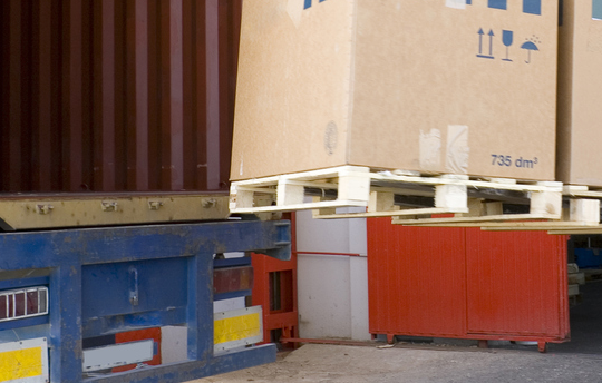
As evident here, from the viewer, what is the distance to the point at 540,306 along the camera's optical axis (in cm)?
871

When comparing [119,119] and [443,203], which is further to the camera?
[119,119]

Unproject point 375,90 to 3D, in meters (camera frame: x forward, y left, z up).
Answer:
(3.25, -0.22, 0.30)

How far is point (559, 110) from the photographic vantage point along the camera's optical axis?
3530 millimetres

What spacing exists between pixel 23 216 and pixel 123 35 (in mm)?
2017

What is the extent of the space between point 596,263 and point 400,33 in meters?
12.2

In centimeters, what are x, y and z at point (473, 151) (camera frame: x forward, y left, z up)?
(336, -52, 12)

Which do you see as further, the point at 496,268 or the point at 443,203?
the point at 496,268

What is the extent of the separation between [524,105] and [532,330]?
18.5 feet

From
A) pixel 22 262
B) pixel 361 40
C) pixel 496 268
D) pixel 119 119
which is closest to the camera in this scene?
pixel 361 40

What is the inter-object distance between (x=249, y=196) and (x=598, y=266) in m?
11.5

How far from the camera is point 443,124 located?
131 inches

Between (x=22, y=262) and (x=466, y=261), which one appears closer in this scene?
(x=22, y=262)

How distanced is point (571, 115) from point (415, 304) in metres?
5.94

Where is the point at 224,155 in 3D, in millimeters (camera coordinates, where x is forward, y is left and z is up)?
(5642, 379, 184)

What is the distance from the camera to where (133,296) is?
480 cm

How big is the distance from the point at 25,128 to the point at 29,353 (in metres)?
2.63

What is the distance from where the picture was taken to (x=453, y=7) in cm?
338

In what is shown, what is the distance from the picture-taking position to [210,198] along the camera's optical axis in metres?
5.28

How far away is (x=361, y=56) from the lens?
324cm

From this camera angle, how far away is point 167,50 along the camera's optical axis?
5965mm

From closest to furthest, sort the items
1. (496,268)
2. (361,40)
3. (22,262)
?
(361,40)
(22,262)
(496,268)

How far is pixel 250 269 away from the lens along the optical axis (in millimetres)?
5431
